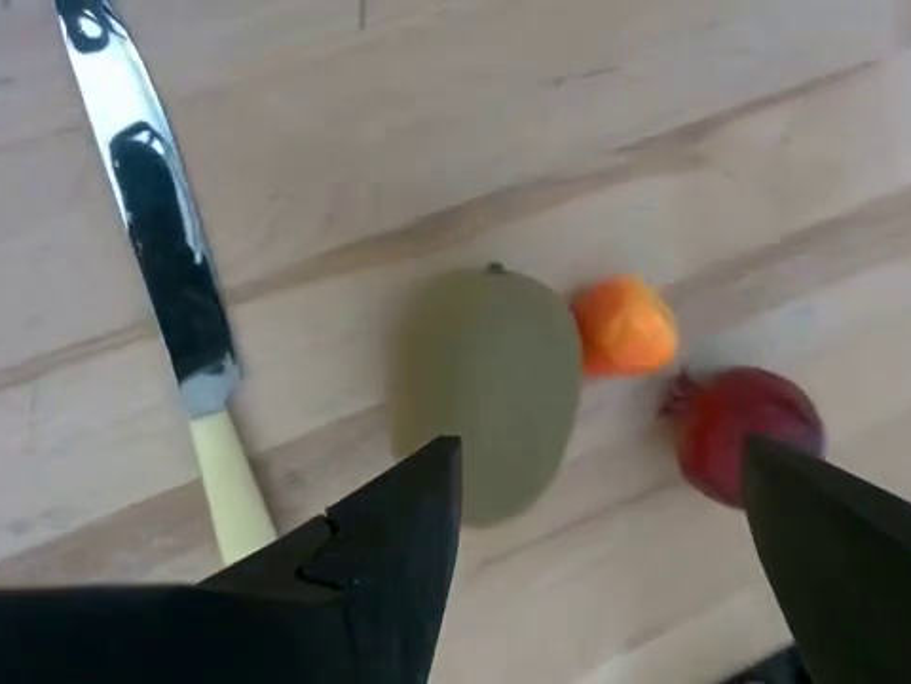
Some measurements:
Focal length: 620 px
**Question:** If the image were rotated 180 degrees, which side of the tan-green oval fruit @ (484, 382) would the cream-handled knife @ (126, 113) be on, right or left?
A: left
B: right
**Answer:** B

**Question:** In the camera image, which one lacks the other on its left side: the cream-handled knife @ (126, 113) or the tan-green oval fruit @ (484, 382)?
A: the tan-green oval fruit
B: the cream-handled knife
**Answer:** B

